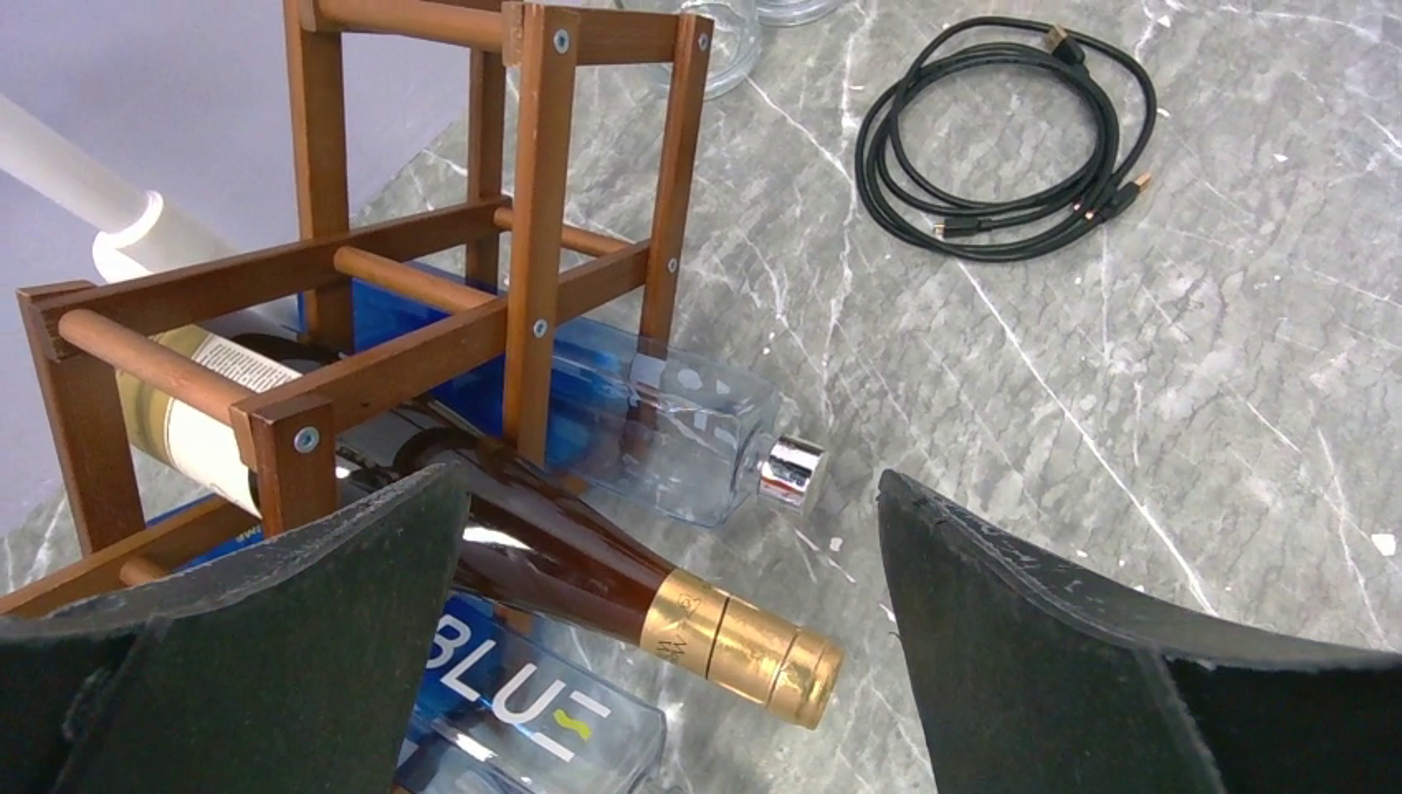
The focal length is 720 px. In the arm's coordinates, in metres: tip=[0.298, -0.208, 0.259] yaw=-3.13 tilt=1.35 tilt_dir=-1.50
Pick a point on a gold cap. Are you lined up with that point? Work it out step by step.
Gold cap: at (771, 660)
Where the gripper would land if it went straight down: (801, 641)
Offset right in the picture ≈ 0.006 m (measured parallel to the ground, though from here the point appears left of the landing spot)
Offset up in the picture ≈ -0.025 m
Picture right, in the arm's axes = (cos(yaw), sin(yaw)) = (cos(-3.13), sin(-3.13)) = (-1.000, -0.012)
Picture up, in the arm's axes = (-sin(yaw), cos(yaw)) = (0.012, -1.000)
Move = offset right × picture right + offset up × picture up = 0.006 × (-1.000, -0.012) + (-0.025) × (0.012, -1.000) = (-0.006, 0.025) m
New position = tip + move = (0.298, -0.208) + (-0.006, 0.025) = (0.292, -0.183) m
Distance to move = √((-0.006)² + 0.025²) = 0.026 m
Lined up (within 0.02 m)? 0.026 ≥ 0.02, so no
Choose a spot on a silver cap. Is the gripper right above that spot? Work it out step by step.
Silver cap: at (791, 470)
Where the gripper would land if it went straight down: (801, 641)
Offset right in the picture ≈ 0.009 m
Offset up in the picture ≈ 0.059 m
Picture right, in the arm's axes = (cos(yaw), sin(yaw)) = (cos(-3.13), sin(-3.13)) = (-1.000, -0.012)
Picture up, in the arm's axes = (-sin(yaw), cos(yaw)) = (0.012, -1.000)
Move = offset right × picture right + offset up × picture up = 0.009 × (-1.000, -0.012) + 0.059 × (0.012, -1.000) = (-0.008, -0.059) m
New position = tip + move = (0.298, -0.208) + (-0.008, -0.059) = (0.290, -0.267) m
Distance to move = √((-0.008)² + (-0.059)²) = 0.060 m
Lined up (within 0.02 m)? 0.060 ≥ 0.02, so no
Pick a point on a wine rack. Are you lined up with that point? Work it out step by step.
Wine rack: at (90, 323)
Where the gripper would land if it went straight down: (801, 641)
Offset right in the picture ≈ -0.202 m
Offset up in the picture ≈ 0.072 m
Picture right, in the arm's axes = (cos(yaw), sin(yaw)) = (cos(-3.13), sin(-3.13)) = (-1.000, -0.012)
Picture up, in the arm's axes = (-sin(yaw), cos(yaw)) = (0.012, -1.000)
Move = offset right × picture right + offset up × picture up = -0.202 × (-1.000, -0.012) + 0.072 × (0.012, -1.000) = (0.203, -0.070) m
New position = tip + move = (0.298, -0.208) + (0.203, -0.070) = (0.501, -0.278) m
Distance to move = √(0.203² + (-0.070)²) = 0.215 m
Lined up (within 0.02 m)? 0.215 ≥ 0.02, so no
